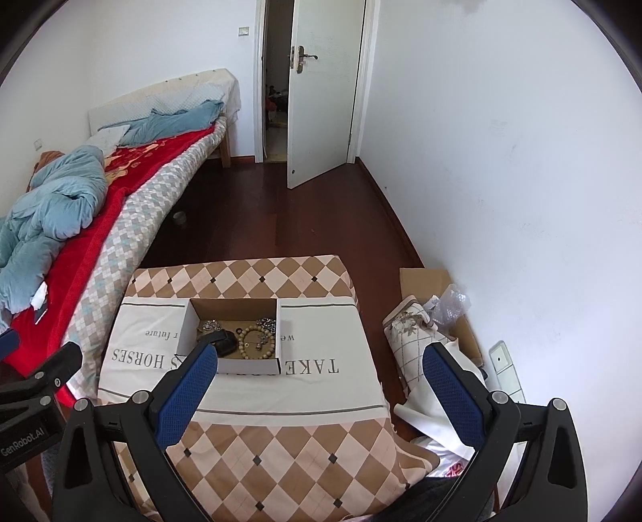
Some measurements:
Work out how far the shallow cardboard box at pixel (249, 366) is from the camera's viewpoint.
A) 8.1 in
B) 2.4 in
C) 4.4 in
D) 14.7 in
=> D) 14.7 in
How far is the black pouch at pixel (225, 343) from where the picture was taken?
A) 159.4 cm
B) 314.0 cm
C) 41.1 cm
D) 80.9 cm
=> C) 41.1 cm
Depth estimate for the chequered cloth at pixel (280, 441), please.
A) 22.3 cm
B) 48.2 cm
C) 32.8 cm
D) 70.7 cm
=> C) 32.8 cm
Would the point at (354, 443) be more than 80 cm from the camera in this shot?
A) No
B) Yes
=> A) No
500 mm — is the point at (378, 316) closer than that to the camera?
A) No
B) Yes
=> A) No
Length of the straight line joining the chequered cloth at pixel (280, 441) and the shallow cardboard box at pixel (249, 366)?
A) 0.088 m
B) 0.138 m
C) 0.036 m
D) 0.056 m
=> B) 0.138 m
